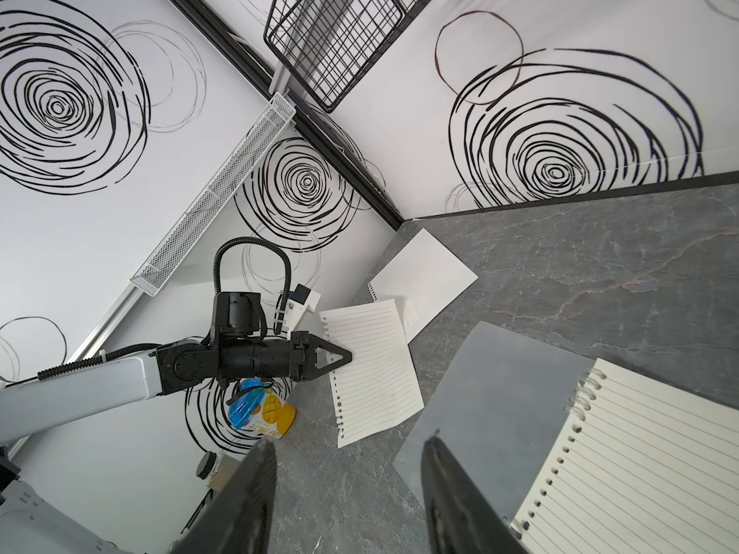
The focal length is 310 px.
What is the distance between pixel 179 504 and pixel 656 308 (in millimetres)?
911

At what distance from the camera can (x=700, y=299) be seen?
10.93 inches

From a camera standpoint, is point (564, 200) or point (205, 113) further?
point (205, 113)

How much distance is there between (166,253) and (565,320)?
2.129ft

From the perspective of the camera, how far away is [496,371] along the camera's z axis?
370 mm

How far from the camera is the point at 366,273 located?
84.5cm

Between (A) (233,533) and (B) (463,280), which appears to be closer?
(A) (233,533)

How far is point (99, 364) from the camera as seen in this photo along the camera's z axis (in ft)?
1.172

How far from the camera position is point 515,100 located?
0.428 meters

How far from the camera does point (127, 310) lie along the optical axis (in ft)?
1.927

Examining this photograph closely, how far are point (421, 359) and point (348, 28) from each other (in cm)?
45.3

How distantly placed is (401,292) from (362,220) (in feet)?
0.945

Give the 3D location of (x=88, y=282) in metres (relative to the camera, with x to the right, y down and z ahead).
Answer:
(-0.554, 0.010, 0.573)

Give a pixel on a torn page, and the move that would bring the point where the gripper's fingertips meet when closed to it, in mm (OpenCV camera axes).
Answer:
(374, 384), offset (13, 112, 410)

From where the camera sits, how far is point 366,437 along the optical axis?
0.455 m

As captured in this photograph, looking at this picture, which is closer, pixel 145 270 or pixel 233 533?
pixel 233 533

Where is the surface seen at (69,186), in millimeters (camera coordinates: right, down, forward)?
(-574, -161, 551)

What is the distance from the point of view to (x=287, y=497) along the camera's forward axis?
0.502m
